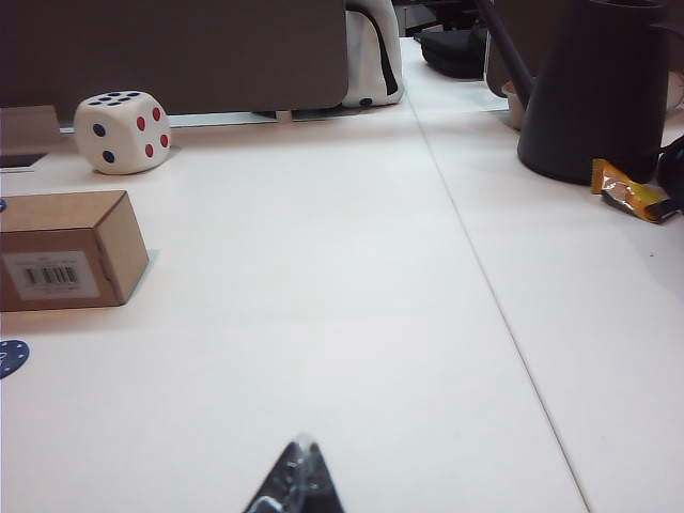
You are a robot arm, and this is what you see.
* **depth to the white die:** 56.3 cm.
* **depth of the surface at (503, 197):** 50.2 cm.
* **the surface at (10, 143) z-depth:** 71.4 cm.
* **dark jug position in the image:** (596, 84)
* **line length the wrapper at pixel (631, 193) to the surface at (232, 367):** 40.2 cm.
